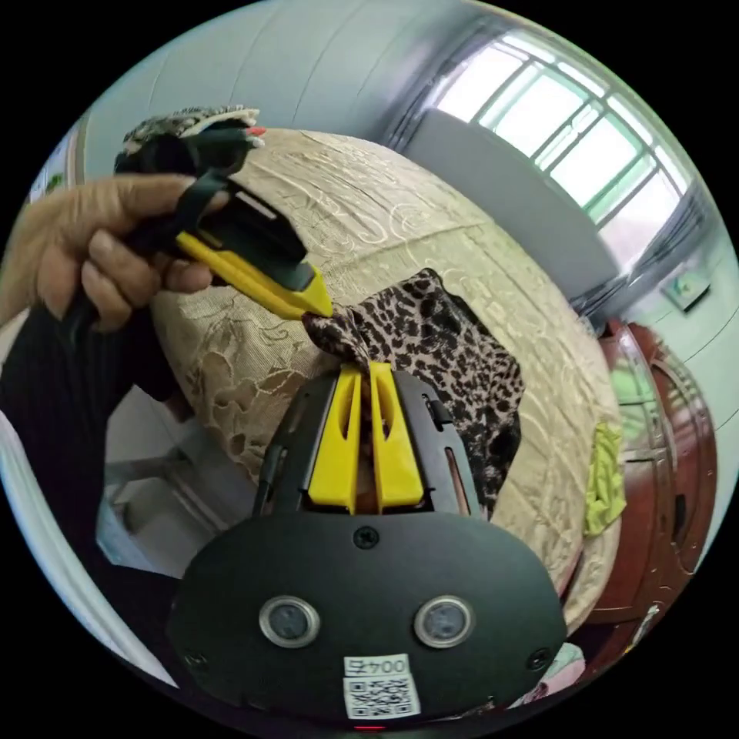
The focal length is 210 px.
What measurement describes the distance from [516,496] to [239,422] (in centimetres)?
52.4

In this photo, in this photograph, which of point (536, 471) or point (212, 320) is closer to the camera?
point (212, 320)

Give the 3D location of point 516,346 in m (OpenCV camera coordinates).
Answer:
(0.428, -0.087, 0.550)

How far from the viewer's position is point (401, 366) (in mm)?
335

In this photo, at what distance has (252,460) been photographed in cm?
21.2

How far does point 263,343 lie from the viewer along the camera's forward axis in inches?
10.94

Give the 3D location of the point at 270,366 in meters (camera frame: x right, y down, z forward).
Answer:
(-0.136, -0.012, 0.269)

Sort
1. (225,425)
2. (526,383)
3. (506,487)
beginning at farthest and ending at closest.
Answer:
(526,383) → (506,487) → (225,425)

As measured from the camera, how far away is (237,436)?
21.7cm

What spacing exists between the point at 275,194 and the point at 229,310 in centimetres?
37.2

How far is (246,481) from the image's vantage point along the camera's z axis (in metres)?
0.202

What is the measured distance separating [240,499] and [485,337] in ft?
1.760

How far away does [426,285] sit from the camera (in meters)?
0.431

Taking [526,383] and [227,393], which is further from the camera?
[526,383]

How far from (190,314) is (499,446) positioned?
0.556 m

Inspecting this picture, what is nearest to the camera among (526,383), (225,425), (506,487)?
(225,425)

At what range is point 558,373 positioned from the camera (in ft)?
2.090

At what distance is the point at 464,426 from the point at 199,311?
0.445m

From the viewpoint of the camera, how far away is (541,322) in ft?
2.396

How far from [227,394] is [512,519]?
55.3cm

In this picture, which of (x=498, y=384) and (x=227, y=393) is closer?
(x=227, y=393)

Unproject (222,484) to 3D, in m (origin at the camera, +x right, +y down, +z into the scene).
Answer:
(-0.172, 0.125, 0.191)

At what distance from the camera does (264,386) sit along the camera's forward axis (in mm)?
256
